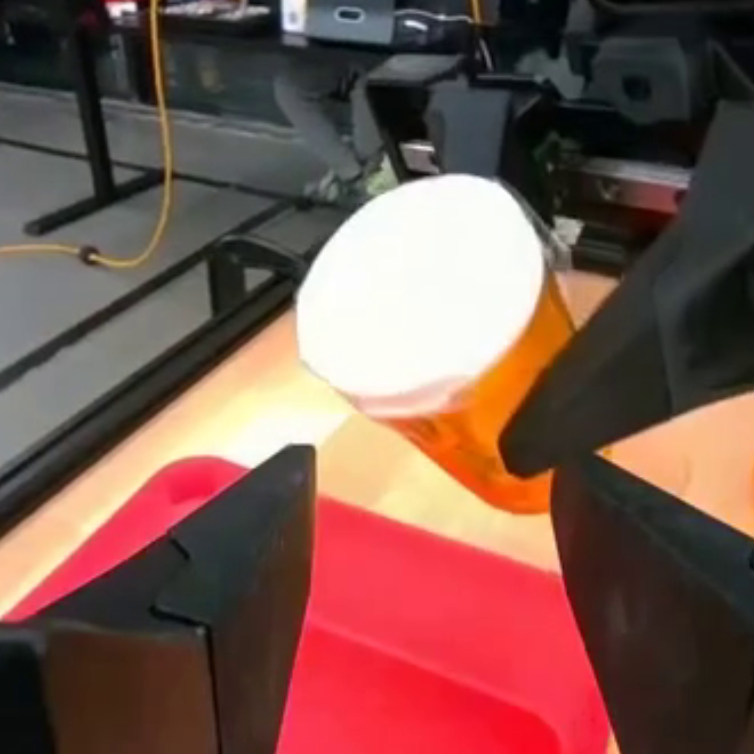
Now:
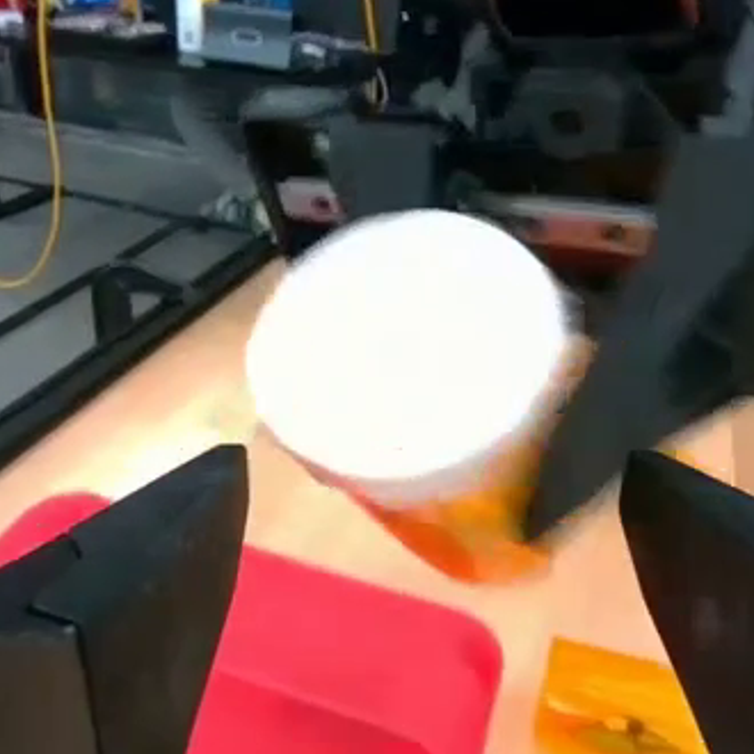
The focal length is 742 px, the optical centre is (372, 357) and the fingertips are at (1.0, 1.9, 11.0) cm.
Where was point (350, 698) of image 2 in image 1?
[467, 666]
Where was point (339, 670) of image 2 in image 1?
[456, 638]
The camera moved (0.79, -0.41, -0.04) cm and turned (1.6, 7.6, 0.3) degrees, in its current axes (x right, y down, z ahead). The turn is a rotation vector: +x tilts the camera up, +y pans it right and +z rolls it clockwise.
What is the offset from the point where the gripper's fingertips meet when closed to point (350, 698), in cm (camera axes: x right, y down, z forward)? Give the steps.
In image 1: (467, 666)
Lens distortion: small
Corrected for the turn = (467, 666) rotated by (-1.6, -7.6, -0.3) degrees = (370, 688)
Shift in x = 370 - 350 = 20 px
Pixels from centre = 370 - 372 = -2 px
Depth = (focal length * move right - pixels from centre * move ahead) / shift = (742 * 0.79 - (-2) * (-0.04)) / 20 = (586.18 - 0.08) / 20 = 586.1 / 20 = 29.3 cm
Right of the camera = (x - centre x) * depth / focal length = (350 - 372) * 29.3 / 742 = -0.9 cm
Down from the camera = (y - centre y) * depth / focal length = (698 - 357) * 29.3 / 742 = 13.5 cm
From the fingertips = (right, down, depth) - fingertips = (-0.9, 13.5, 29.3) - (1.0, 1.9, 11.0) = (-1.9, 11.6, 18.3) cm
Between the fingers? no
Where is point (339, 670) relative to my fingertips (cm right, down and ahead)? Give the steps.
In image 1: (456, 638)
Lens distortion: small
Corrected for the turn = (456, 638) rotated by (-1.6, -7.6, -0.3) degrees = (359, 660)
Shift in x = 359 - 339 = 20 px
Pixels from centre = 359 - 372 = -13 px
Depth = (focal length * move right - pixels from centre * move ahead) / shift = (742 * 0.79 - (-13) * (-0.04)) / 20 = (586.18 - 0.52) / 20 = 585.66 / 20 = 29.3 cm
Right of the camera = (x - centre x) * depth / focal length = (339 - 372) * 29.3 / 742 = -1.3 cm
Down from the camera = (y - centre y) * depth / focal length = (670 - 357) * 29.3 / 742 = 12.4 cm
From the fingertips = (right, down, depth) - fingertips = (-1.3, 12.4, 29.3) - (1.0, 1.9, 11.0) = (-2.3, 10.5, 18.3) cm
Between the fingers? no
